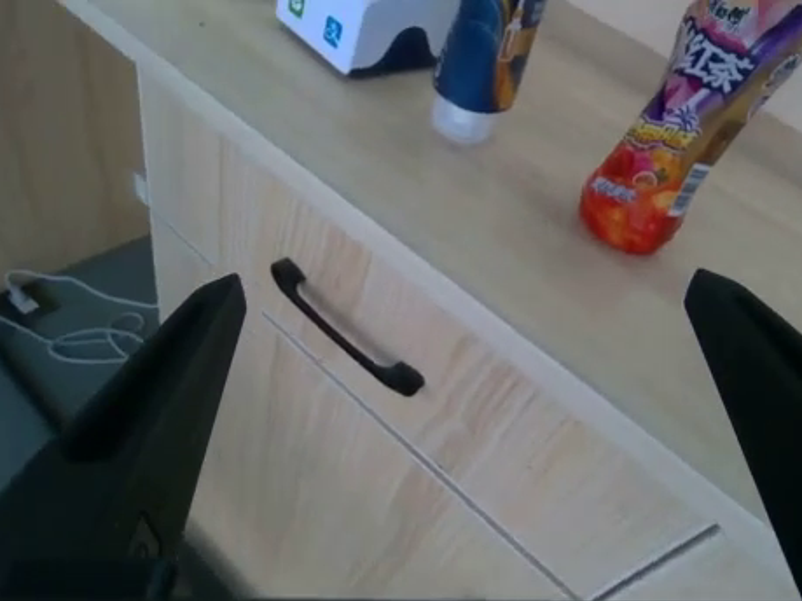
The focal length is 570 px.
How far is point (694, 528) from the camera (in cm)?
29.3
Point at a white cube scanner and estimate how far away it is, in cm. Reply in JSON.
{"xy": [373, 35], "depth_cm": 40.6}
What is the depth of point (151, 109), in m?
0.416
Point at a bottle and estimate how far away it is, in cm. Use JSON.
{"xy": [483, 63], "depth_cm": 35.5}
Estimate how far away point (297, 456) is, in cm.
57.9
